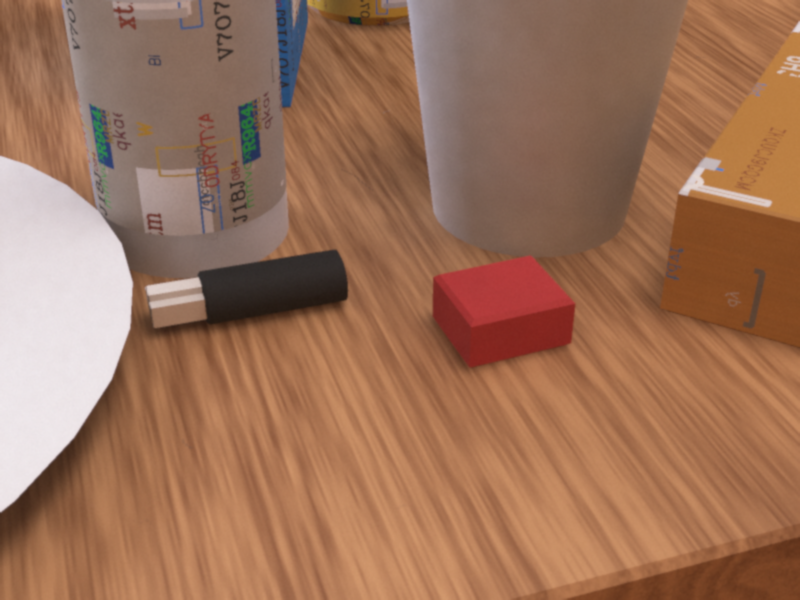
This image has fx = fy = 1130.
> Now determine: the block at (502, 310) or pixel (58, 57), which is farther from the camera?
Pixel (58, 57)
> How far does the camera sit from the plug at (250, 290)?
31.5 cm
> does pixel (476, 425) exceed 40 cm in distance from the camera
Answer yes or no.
No
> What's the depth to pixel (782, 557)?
25.7 cm
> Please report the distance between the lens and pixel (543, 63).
30.7 cm
